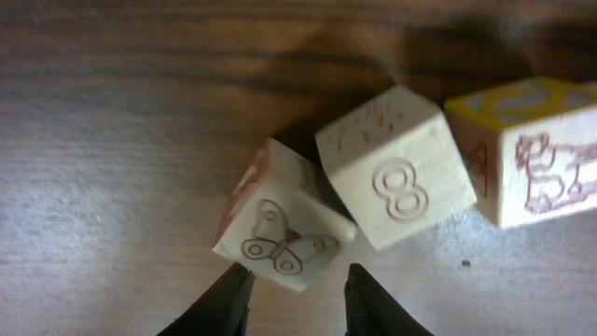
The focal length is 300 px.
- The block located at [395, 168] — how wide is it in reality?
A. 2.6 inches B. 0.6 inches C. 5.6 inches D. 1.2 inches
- D.
